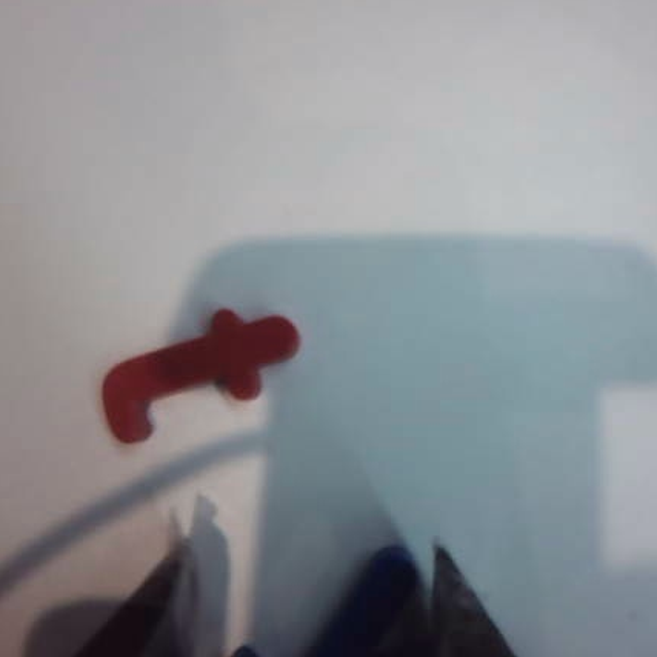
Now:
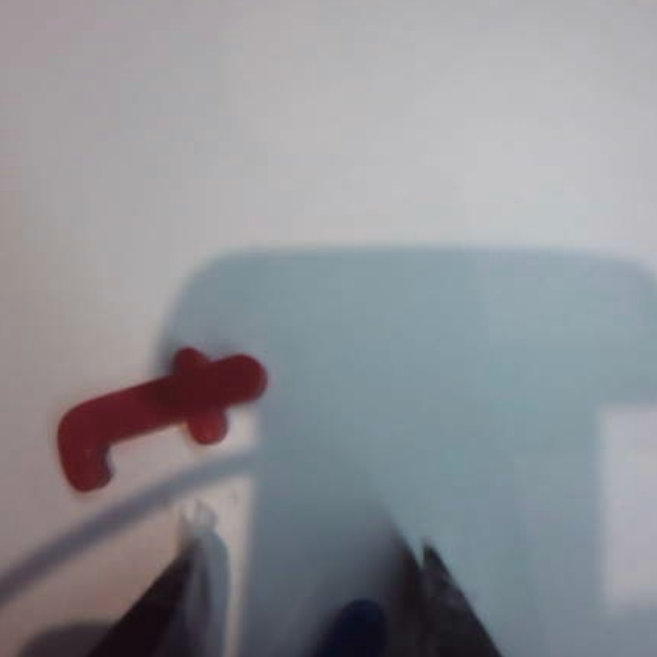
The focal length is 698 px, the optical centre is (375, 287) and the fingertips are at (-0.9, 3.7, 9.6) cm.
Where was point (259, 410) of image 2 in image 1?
[281, 382]
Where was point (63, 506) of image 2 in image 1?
[108, 459]
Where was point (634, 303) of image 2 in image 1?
[634, 290]
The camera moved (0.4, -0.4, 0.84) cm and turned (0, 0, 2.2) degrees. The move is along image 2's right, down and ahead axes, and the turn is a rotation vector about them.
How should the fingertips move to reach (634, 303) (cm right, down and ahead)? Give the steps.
Same point in image 1: (634, 290)
Lens distortion: small
Without the rotation = (634, 290) rotated by (0, 0, -2.2) degrees = (634, 280)
Shift in y = 280 − 303 = -23 px
Pixels from centre = 280 − 287 = -7 px
Depth = (focal length × move down − pixels from centre × move ahead) / shift = (698 × (-0.4) − (-7) × 0.84) / (-23) = (-279.2 − (-5.88)) / (-23) = -273.32 / (-23) = 11.9 cm
Right of the camera = (x − centre x) × depth / focal length = (634 − 375) × 11.9 / 698 = 4.4 cm
Down from the camera = (y − centre y) × depth / focal length = (303 − 287) × 11.9 / 698 = 0.3 cm
Offset = (right, down, depth) − fingertips = (4.4, 0.3, 11.9) − (-0.9, 3.7, 9.6) = (5.3, -3.4, 2.3) cm
If I closed now, would that point be between the fingertips? no
